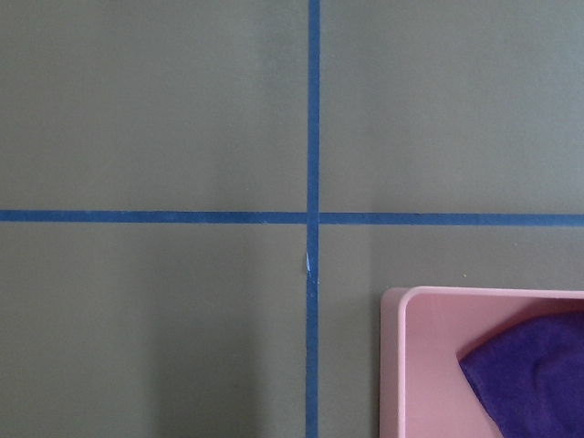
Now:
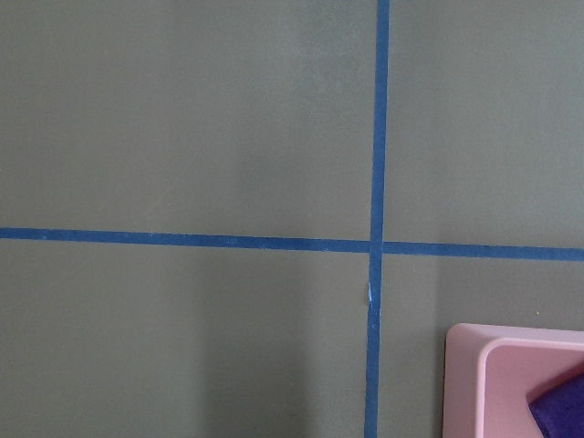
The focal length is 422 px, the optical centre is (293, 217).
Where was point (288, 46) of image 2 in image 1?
[223, 25]
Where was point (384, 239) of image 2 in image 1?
[320, 210]
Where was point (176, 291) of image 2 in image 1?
[115, 269]
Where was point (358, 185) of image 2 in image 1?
[294, 159]
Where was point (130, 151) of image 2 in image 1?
[64, 130]
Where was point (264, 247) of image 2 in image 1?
[203, 222]
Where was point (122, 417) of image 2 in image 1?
[61, 399]
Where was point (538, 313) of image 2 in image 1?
[465, 275]
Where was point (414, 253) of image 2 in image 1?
[349, 222]
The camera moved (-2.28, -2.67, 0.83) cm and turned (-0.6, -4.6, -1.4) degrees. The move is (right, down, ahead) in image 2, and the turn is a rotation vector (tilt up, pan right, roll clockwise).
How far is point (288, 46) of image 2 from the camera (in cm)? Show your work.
Match in image 1: (223, 25)
Lens distortion: small
Corrected for the turn = (223, 25) rotated by (0.6, 4.6, 1.4) degrees = (262, 20)
Shift in x = 262 − 288 = -26 px
Pixels from centre = 262 − 293 = -31 px
Depth = (focal length × move right − pixels from centre × move ahead) / shift = (422 × (-2.28) − (-31) × 0.83) / (-26) = (-962.16 − (-25.73)) / (-26) = -936.43 / (-26) = 36.0 cm
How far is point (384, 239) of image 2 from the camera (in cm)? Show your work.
Match in image 1: (320, 210)
Lens distortion: small
Corrected for the turn = (320, 210) rotated by (0.6, 4.6, 1.4) degrees = (354, 207)
Shift in y = 207 − 239 = -32 px
Pixels from centre = 207 − 217 = -10 px
Depth = (focal length × move down − pixels from centre × move ahead) / shift = (422 × (-2.67) − (-10) × 0.83) / (-32) = (-1126.74 − (-8.3)) / (-32) = -1118.44 / (-32) = 35.0 cm
